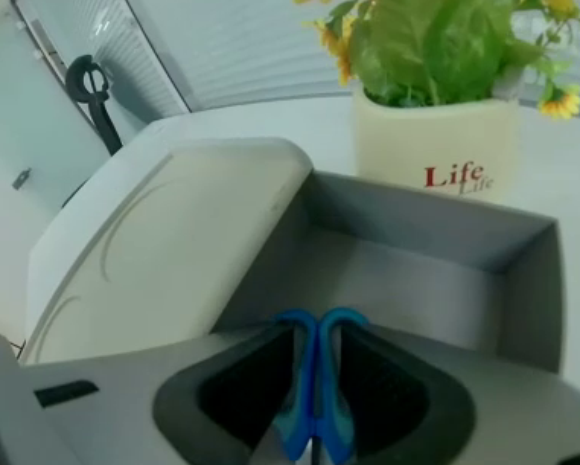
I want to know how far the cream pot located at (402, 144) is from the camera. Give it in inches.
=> 4.5 inches
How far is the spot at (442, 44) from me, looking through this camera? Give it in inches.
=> 2.8 inches
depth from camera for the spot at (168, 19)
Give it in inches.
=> 14.0 inches
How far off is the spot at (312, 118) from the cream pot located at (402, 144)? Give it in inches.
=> 8.3 inches
